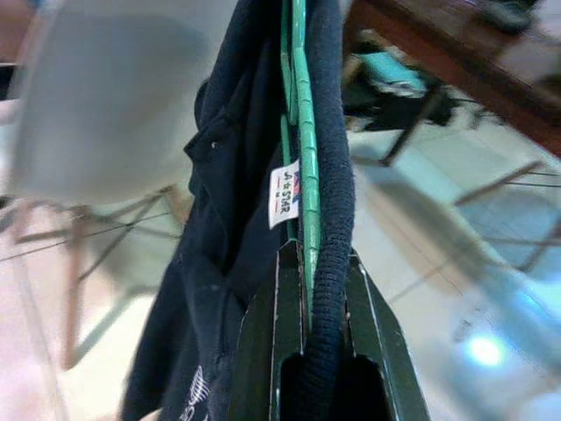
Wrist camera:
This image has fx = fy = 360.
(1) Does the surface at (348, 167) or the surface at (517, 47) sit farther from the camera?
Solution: The surface at (517, 47).
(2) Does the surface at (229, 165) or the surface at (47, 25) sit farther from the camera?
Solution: The surface at (47, 25).
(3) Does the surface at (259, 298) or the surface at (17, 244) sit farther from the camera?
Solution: The surface at (17, 244).
